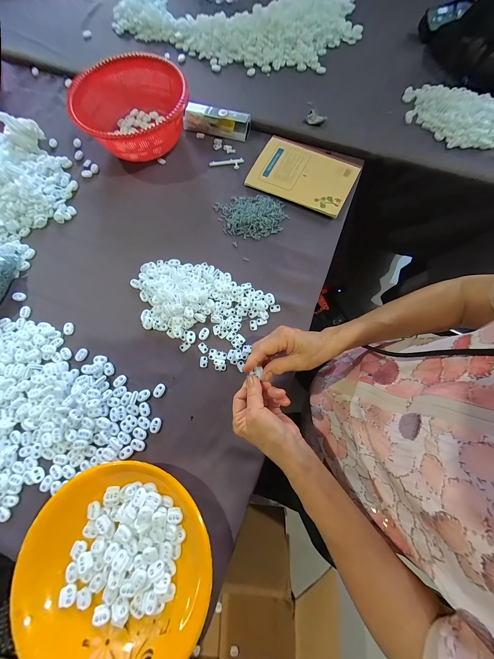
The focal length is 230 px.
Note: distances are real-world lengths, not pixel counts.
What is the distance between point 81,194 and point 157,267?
10.73 inches

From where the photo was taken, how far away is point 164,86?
50.3cm

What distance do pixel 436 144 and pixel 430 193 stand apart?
99 millimetres

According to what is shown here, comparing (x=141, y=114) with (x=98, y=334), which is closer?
(x=98, y=334)

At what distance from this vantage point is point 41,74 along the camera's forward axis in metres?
0.620

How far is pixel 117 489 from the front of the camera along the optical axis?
325mm

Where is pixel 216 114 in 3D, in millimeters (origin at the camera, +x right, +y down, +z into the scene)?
(-70, -494, 518)

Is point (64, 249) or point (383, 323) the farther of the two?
point (64, 249)

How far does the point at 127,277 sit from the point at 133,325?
9.9 cm

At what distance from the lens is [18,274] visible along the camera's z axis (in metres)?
0.447

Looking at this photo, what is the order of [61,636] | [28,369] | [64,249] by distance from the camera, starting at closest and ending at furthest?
[61,636] < [28,369] < [64,249]

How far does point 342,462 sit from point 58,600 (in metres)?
0.412

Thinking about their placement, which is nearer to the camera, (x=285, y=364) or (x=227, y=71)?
(x=285, y=364)

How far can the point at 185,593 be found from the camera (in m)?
0.287

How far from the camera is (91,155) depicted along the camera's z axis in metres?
0.531

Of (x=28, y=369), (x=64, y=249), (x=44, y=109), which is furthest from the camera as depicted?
(x=44, y=109)

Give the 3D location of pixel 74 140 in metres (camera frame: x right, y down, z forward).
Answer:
(-0.417, -0.456, 0.545)

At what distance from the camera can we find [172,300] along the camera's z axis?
397 mm

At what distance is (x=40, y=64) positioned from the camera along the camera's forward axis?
0.622 metres

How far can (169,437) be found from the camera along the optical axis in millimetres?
356

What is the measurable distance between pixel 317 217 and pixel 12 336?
617mm

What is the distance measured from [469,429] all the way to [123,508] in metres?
0.411

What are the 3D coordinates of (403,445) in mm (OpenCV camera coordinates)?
(159, 117, 229)
